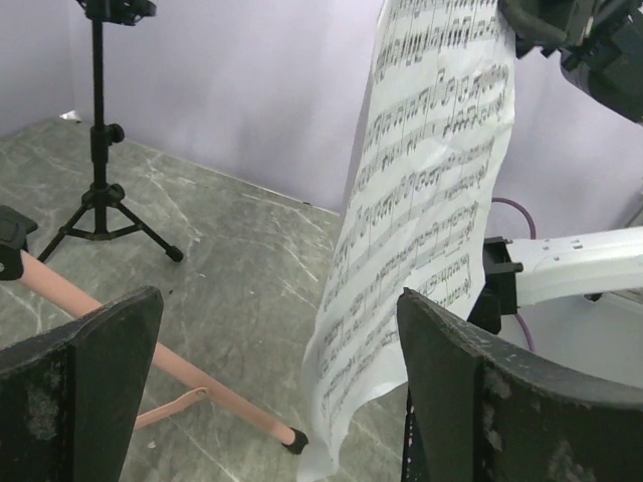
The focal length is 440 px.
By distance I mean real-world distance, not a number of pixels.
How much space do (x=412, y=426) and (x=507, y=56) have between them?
0.364 m

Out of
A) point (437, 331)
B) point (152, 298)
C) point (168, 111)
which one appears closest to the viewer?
point (437, 331)

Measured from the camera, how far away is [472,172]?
25.1 centimetres

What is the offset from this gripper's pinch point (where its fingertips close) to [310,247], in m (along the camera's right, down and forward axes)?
(-0.002, -0.008, 0.516)

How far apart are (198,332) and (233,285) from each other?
9.0 centimetres

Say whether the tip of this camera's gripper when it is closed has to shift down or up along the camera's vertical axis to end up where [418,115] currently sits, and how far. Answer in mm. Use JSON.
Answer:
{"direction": "up", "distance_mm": 80}

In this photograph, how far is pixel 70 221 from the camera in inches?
20.09

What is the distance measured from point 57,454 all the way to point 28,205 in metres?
0.602

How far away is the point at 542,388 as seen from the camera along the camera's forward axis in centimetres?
6.9

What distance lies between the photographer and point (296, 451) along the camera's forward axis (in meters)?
0.395

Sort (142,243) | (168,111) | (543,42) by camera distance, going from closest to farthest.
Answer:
1. (543,42)
2. (142,243)
3. (168,111)

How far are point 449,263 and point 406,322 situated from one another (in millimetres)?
135

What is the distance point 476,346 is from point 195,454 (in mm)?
352

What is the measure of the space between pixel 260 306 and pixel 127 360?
42.4cm

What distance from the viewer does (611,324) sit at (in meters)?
0.719

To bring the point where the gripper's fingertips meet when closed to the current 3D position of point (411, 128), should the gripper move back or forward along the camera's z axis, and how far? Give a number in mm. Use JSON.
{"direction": "forward", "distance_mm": 67}

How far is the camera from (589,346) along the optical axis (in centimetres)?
65.7

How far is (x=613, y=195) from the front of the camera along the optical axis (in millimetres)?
710

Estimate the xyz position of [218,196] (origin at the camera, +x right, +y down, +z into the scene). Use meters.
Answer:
(-0.171, -0.074, 0.708)

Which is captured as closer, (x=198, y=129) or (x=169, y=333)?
(x=169, y=333)

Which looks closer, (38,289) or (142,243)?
(38,289)

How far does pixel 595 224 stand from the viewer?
0.741 meters

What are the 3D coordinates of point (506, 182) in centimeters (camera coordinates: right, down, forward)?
(30.5, -9.7, 73.5)

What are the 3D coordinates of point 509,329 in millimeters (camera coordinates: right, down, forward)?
(267, 127, 631)

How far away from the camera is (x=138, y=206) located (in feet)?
2.062

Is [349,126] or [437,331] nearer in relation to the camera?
[437,331]

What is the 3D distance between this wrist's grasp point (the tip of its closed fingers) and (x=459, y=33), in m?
0.158
